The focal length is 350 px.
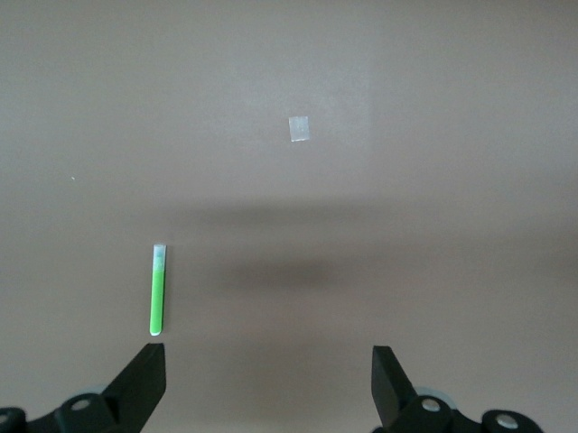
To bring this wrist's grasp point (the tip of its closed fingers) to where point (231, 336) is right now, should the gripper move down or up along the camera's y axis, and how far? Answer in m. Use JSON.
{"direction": "down", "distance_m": 0.104}

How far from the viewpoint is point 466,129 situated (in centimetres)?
44.7

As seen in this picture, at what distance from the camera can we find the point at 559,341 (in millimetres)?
505

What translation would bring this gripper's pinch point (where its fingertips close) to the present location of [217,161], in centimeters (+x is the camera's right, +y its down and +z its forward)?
(-8.7, -13.9, 29.0)

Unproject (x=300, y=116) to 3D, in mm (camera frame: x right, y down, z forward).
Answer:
(11, -132, 444)

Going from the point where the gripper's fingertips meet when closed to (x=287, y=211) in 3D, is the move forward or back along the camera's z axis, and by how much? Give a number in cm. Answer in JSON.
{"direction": "forward", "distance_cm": 30.3}

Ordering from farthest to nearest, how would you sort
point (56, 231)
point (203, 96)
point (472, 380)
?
point (472, 380) > point (56, 231) > point (203, 96)

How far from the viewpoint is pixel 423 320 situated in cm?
49.8

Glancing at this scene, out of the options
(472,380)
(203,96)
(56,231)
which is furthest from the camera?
(472,380)

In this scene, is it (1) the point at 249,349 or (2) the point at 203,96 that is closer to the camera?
(2) the point at 203,96

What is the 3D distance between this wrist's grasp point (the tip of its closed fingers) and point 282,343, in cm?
35.9

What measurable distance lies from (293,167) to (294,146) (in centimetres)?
2.7

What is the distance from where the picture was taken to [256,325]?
49.8cm

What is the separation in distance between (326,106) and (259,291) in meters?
0.26

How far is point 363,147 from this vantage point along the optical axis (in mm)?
451

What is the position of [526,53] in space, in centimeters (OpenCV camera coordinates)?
(29.1, -20.7, 43.0)

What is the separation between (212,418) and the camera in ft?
1.73

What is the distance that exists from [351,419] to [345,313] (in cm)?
17.4

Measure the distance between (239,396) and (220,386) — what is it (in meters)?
0.03

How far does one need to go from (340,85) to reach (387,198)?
15.7 cm

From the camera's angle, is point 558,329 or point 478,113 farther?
point 558,329

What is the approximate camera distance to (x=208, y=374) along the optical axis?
20.22 inches

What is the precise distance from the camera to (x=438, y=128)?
44.7 cm

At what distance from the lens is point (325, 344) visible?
0.50 m

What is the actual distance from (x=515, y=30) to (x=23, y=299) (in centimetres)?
74.0

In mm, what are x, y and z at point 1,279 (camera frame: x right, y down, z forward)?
(-405, 82, 484)
